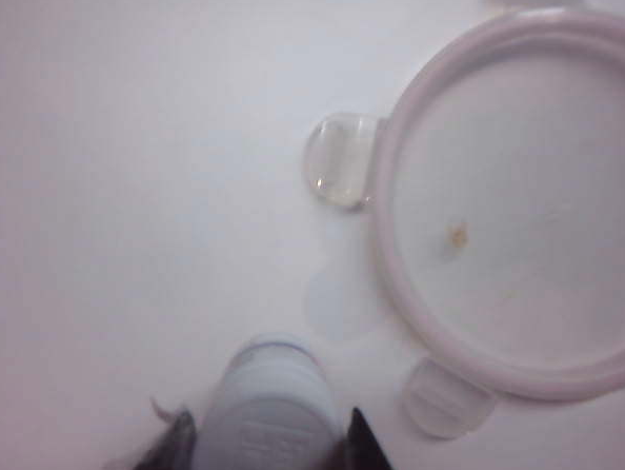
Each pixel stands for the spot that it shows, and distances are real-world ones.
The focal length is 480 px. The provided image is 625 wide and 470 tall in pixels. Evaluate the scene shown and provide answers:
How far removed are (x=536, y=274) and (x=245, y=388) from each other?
0.486 feet

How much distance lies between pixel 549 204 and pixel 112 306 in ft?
0.604

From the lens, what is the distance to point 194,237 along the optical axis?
19.3 centimetres

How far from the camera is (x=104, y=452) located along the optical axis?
190 millimetres

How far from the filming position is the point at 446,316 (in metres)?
0.198

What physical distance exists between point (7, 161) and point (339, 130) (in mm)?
131

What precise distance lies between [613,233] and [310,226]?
12.9 centimetres

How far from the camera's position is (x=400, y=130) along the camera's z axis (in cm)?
19.7

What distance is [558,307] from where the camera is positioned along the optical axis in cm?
20.0

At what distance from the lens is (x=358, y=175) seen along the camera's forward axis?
0.196 meters

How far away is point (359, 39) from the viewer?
198 millimetres

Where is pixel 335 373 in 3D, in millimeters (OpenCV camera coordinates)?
(9, 57, 195)

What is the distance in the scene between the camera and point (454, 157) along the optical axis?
7.83 inches

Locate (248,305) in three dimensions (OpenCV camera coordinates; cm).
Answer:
(-2.6, 2.8, 19.3)

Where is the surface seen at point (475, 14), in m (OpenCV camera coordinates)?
(0.068, -0.092, 0.201)

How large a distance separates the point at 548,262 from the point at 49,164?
0.206m

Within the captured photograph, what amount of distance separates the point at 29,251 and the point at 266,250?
0.302 feet

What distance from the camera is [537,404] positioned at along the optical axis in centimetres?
20.0
